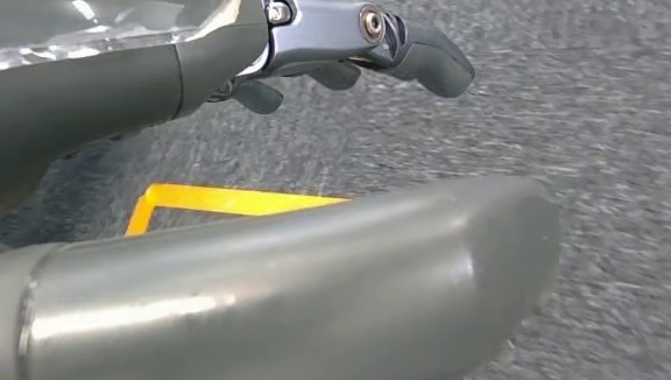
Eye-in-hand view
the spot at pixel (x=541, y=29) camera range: 492 mm
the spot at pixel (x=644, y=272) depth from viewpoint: 375 mm
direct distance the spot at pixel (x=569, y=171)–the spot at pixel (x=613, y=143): 44 mm
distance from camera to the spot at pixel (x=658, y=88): 427 mm
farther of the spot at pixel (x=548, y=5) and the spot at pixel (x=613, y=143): The spot at pixel (x=548, y=5)
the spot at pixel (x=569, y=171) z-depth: 426 mm
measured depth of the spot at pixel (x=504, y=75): 485 mm
